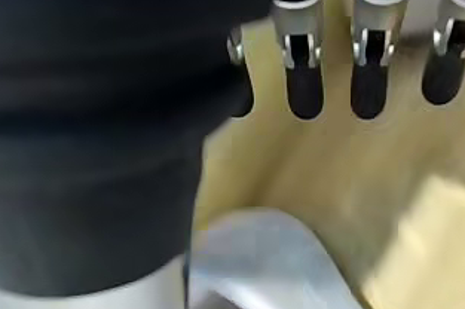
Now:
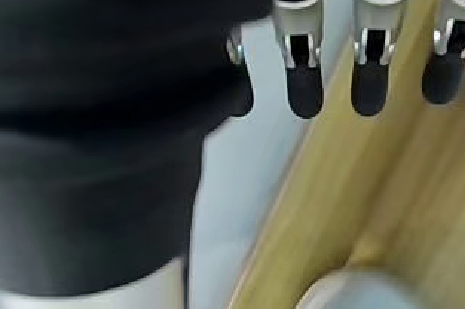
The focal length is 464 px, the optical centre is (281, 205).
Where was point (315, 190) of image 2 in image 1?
hidden
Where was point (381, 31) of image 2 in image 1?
on the gripper
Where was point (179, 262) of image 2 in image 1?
on the gripper
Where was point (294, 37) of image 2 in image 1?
on the gripper
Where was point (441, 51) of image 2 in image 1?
on the gripper
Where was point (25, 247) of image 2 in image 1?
on the gripper
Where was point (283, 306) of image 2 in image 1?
hidden
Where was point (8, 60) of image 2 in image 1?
on the gripper
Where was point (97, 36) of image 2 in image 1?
on the gripper
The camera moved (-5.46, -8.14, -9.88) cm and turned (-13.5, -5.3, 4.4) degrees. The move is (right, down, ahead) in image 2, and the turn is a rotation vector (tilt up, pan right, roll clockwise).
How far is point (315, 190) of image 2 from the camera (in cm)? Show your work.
Match in image 1: hidden, so can't triangulate
Estimated depth ≈ 31.8 cm
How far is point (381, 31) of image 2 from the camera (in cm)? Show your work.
Match in image 1: it moves with the camera, so can't triangulate
Estimated depth ≈ 14.8 cm
